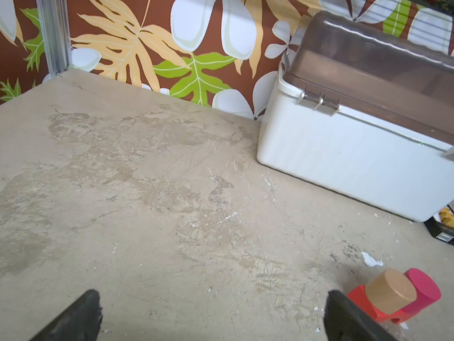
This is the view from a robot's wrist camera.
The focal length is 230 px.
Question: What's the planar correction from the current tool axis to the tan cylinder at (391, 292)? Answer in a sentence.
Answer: The gripper should go 165 millimeters to the right and 95 millimeters down.

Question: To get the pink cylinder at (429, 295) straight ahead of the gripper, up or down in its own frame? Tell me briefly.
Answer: Shift down.

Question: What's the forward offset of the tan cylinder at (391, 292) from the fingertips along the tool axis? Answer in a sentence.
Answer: The axial distance from the jaws to the tan cylinder at (391, 292) is 78 millimeters.

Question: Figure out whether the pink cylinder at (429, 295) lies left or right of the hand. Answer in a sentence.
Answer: For alignment with the pink cylinder at (429, 295), the direction of travel is right.

